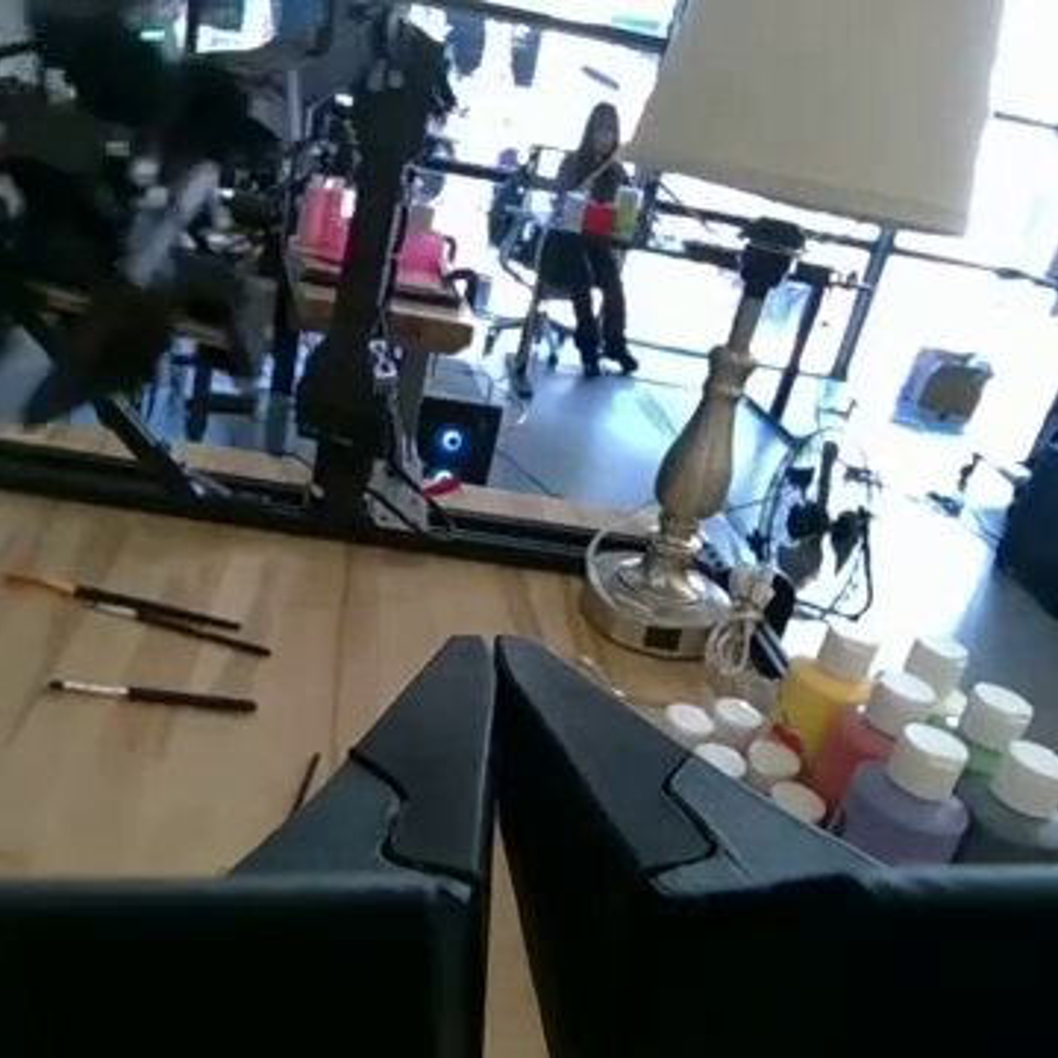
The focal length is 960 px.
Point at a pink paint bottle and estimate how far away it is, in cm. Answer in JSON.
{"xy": [903, 700], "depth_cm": 45.5}
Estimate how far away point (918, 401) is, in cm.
460.6
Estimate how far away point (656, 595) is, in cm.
80.0
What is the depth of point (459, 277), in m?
2.12
